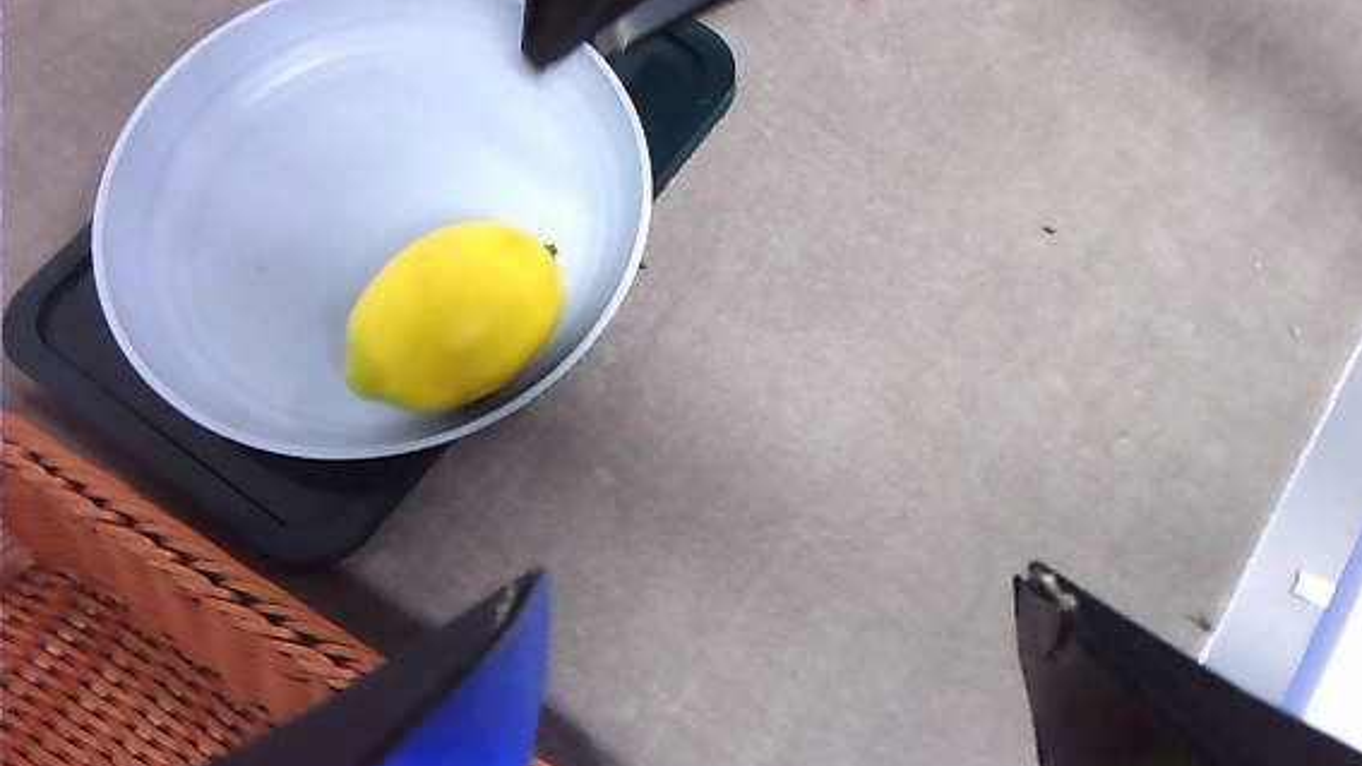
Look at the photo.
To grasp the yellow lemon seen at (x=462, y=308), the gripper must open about 2.7 in.
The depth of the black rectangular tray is 15.4 in.
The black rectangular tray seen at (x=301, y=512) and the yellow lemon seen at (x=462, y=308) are 4.0 in apart.
